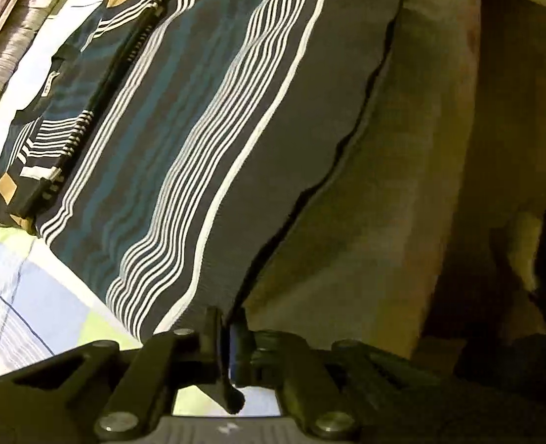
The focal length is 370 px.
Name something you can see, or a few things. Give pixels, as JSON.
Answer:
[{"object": "sweater", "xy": [215, 119]}]

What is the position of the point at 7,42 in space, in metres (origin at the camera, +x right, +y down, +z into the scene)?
(-0.582, -0.415, 0.599)

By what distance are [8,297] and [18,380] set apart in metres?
0.43

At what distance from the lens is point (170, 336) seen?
0.10m

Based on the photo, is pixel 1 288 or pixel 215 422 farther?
pixel 1 288

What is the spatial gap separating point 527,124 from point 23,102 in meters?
1.16

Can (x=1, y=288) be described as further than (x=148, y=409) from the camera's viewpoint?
Yes

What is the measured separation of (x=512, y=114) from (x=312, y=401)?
1016 millimetres

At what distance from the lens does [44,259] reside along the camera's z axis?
0.38m

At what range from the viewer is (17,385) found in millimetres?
59

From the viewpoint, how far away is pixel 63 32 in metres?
0.59

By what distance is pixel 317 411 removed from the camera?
65 millimetres

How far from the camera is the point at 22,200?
1.148ft

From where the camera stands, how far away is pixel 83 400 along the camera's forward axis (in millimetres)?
64

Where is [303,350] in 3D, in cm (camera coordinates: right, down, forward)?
(0.9, 3.5, 9.5)

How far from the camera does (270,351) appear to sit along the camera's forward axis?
10.1 centimetres

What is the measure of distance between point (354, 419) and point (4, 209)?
0.48 m
